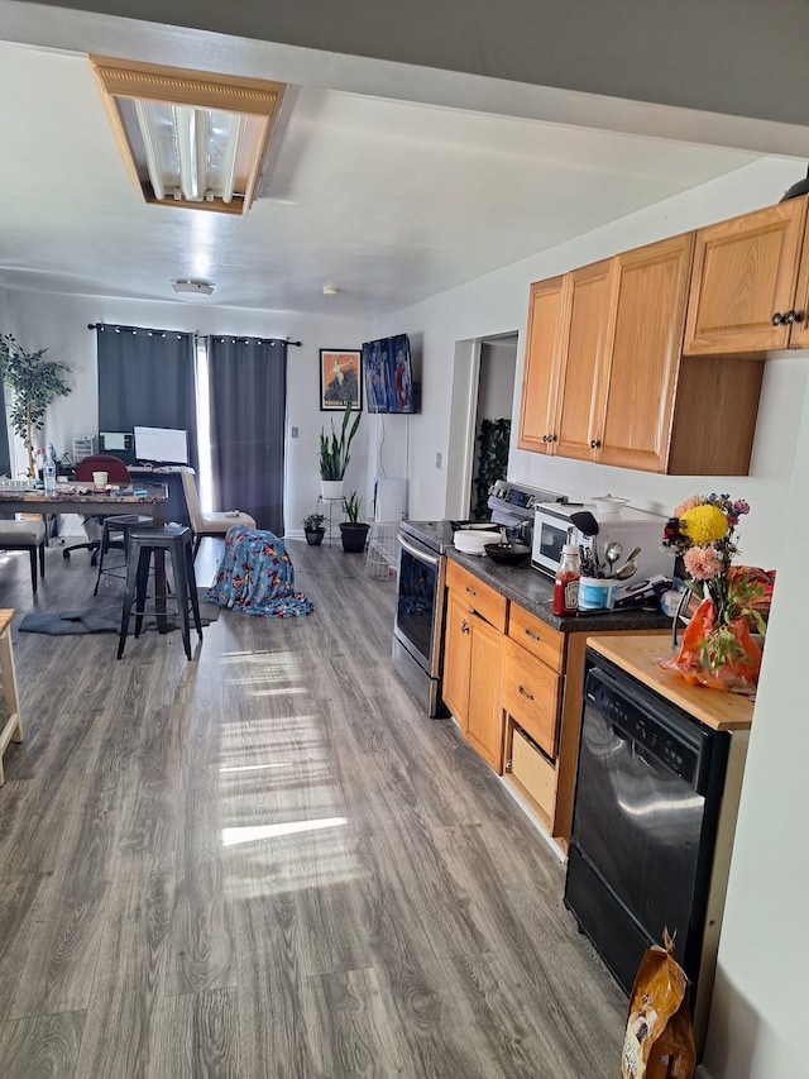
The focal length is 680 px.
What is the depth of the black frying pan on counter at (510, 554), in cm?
292.8
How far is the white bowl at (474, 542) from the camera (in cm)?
307.2
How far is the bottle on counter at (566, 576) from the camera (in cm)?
225.2
